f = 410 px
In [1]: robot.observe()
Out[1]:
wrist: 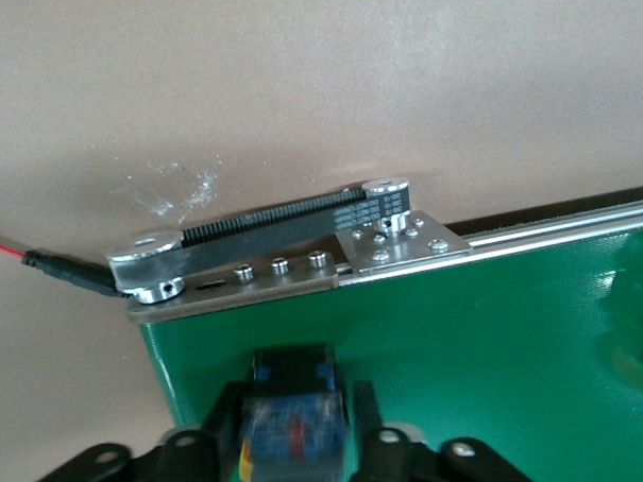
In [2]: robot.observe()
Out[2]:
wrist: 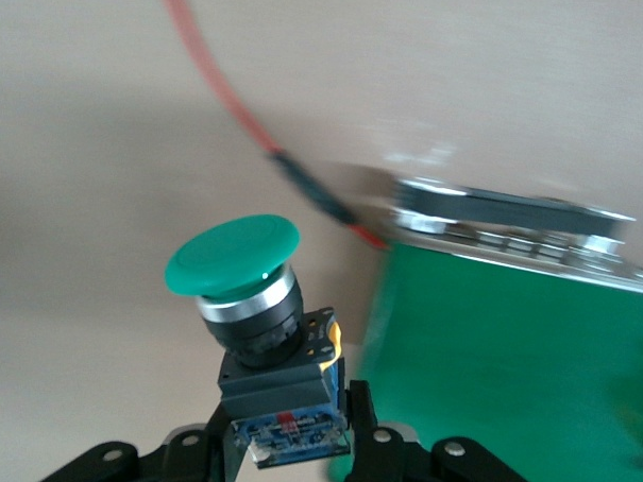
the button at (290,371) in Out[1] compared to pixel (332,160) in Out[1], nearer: The button at (290,371) in Out[1].
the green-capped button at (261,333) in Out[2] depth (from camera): 109 millimeters.
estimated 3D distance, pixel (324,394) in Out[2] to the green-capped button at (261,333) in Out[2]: 26 millimeters.
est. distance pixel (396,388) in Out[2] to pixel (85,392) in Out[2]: 231 millimeters.
